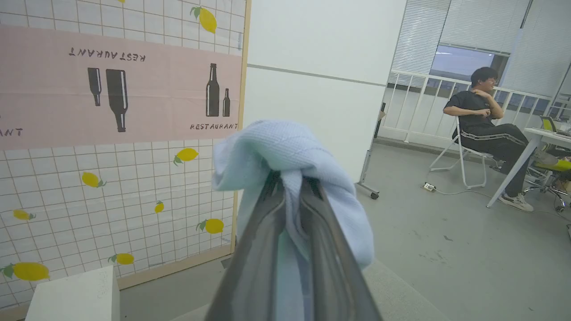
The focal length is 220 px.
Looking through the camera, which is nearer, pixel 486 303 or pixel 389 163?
pixel 486 303

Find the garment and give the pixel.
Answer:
[285, 147]

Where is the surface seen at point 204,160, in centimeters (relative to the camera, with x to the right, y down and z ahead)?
(-30.6, 3.1, 83.9)

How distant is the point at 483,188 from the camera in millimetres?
2327

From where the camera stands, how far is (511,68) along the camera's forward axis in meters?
3.07

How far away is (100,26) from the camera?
54.2 centimetres

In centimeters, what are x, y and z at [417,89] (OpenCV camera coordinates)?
(214.2, -100.9, 343.5)

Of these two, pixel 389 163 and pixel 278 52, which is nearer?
pixel 278 52

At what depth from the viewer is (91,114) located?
596 mm

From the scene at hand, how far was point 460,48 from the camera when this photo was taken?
324.1cm

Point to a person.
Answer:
[486,112]

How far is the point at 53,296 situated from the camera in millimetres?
638

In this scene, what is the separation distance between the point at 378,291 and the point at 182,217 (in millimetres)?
738

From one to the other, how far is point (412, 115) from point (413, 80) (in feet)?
1.84

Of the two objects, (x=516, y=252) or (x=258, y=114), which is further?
(x=516, y=252)

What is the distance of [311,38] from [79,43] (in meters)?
0.94

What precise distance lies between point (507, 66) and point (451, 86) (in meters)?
0.81

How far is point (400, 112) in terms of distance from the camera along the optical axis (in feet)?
11.77

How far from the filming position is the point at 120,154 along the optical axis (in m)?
0.67
